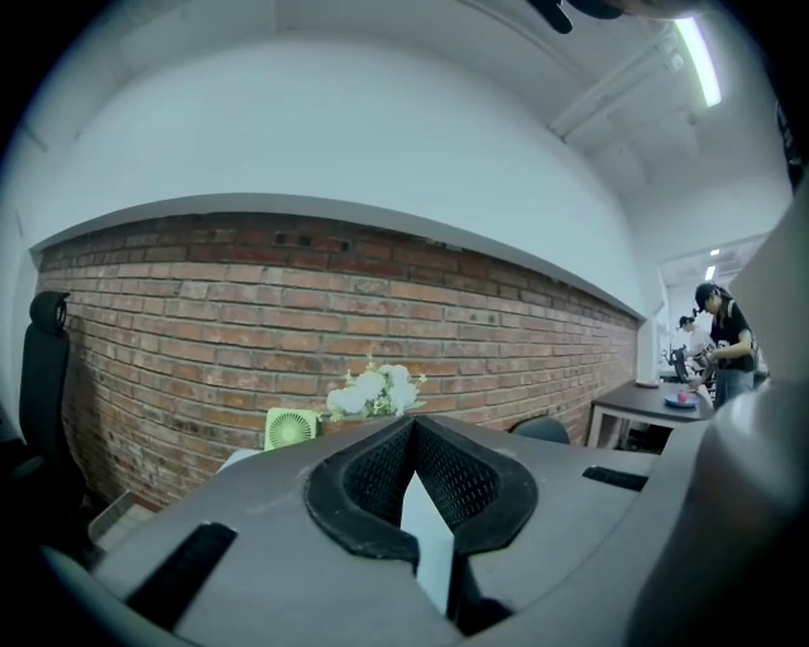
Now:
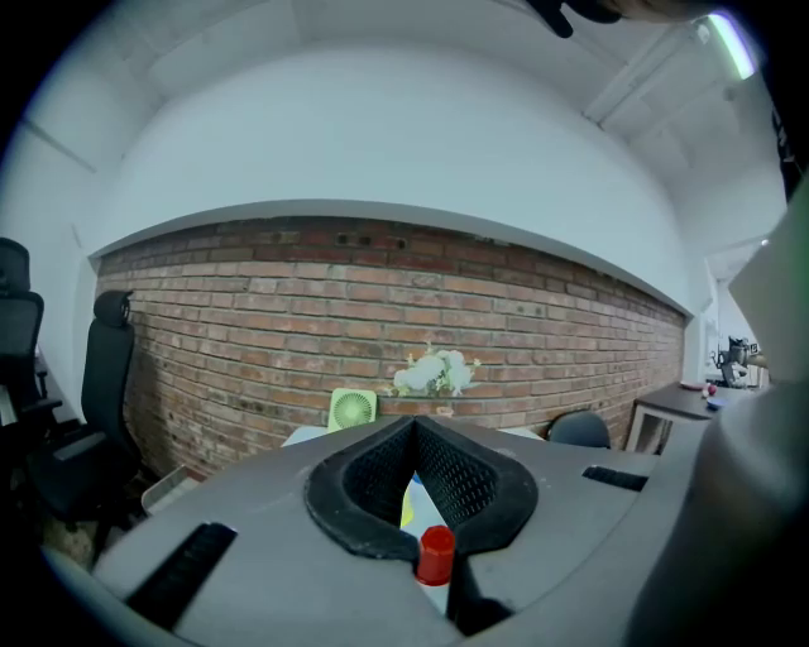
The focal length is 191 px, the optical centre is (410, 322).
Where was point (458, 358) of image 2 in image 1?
[402, 373]
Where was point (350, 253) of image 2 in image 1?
[288, 254]
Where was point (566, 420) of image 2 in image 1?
[525, 427]
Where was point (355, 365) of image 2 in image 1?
[292, 382]
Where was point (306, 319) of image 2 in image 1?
[237, 328]
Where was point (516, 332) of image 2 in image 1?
[468, 341]
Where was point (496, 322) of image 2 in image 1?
[447, 331]
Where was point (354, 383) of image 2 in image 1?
[291, 402]
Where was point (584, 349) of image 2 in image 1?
[539, 355]
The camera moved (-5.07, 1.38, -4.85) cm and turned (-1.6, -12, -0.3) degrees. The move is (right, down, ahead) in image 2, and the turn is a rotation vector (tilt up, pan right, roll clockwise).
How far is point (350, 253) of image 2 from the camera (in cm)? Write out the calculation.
In image 1: (288, 254)
Lens distortion: too large to triangulate
Estimated depth: about 58.4 cm
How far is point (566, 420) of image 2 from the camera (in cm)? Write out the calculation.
In image 1: (525, 427)
Lens distortion: too large to triangulate
Estimated depth: about 59.4 cm
